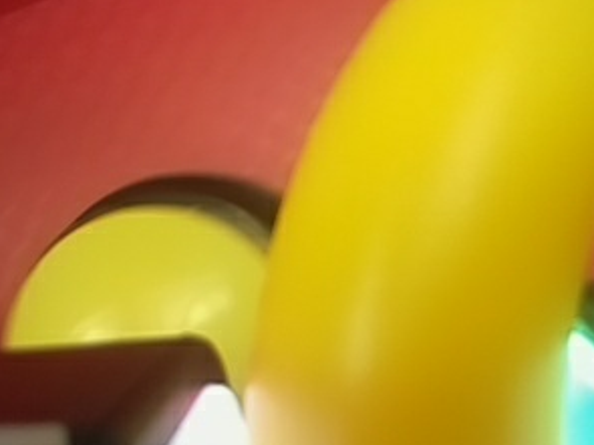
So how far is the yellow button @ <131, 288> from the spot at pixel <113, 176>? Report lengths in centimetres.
4.9
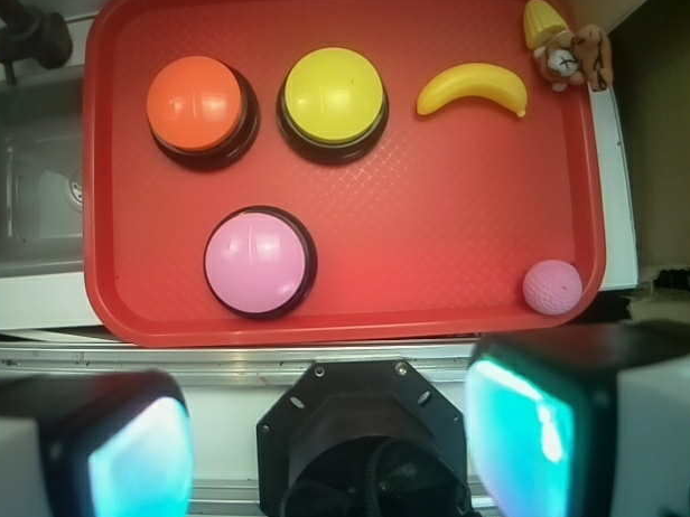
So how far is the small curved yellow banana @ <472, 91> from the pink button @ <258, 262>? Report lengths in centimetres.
21.1
